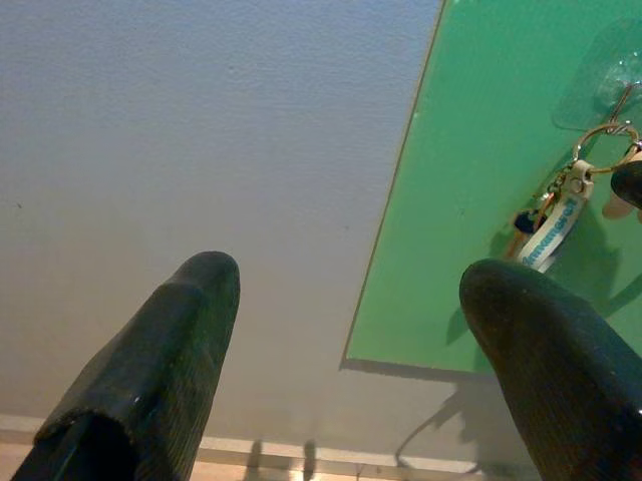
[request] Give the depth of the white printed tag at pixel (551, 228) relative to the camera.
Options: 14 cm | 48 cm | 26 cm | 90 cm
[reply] 26 cm
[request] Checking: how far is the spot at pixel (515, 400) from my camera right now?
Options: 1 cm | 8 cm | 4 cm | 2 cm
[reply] 8 cm
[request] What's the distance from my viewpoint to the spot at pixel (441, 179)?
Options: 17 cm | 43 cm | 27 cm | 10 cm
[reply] 27 cm
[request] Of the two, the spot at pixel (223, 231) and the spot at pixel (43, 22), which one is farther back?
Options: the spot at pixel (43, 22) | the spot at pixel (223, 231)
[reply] the spot at pixel (223, 231)
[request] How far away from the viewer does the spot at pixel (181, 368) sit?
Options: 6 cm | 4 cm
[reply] 6 cm
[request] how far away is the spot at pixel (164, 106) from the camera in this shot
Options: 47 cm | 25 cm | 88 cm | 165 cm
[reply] 25 cm
